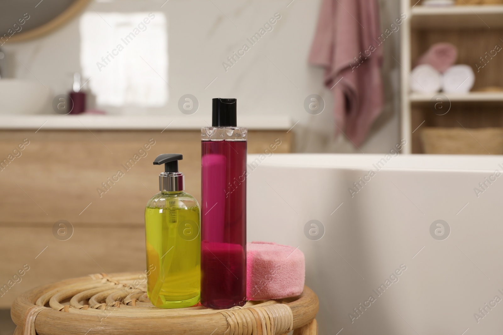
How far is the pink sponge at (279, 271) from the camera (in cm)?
123.8
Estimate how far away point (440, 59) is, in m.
2.848
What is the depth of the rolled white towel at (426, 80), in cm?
281.0
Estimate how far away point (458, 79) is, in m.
2.792
